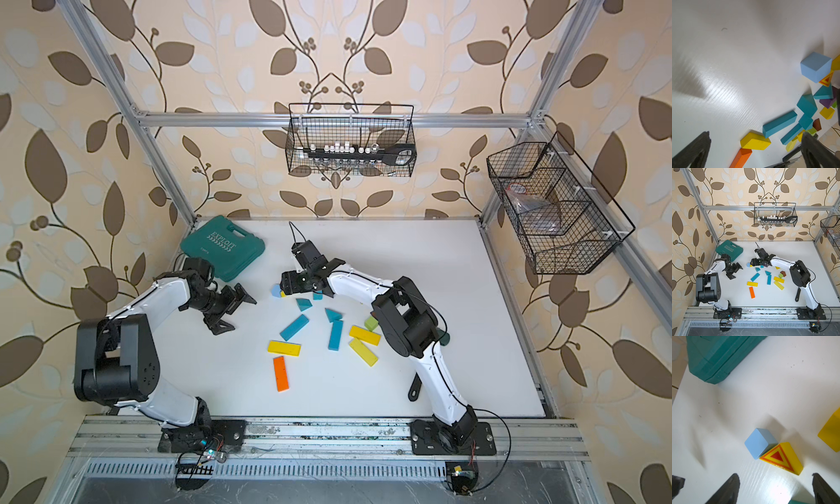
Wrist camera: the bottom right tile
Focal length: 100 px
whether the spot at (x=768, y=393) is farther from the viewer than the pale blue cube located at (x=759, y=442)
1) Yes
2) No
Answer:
1) Yes
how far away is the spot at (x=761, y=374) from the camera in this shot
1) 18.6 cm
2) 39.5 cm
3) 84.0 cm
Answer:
1) 18.6 cm
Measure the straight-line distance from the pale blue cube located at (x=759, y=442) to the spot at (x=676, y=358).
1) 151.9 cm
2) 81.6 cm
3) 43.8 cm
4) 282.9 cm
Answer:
3) 43.8 cm
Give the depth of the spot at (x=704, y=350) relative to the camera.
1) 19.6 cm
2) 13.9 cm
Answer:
1) 19.6 cm
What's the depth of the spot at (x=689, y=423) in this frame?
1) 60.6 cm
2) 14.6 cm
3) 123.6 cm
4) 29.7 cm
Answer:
4) 29.7 cm
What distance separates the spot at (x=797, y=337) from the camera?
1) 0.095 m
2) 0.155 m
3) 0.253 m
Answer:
2) 0.155 m
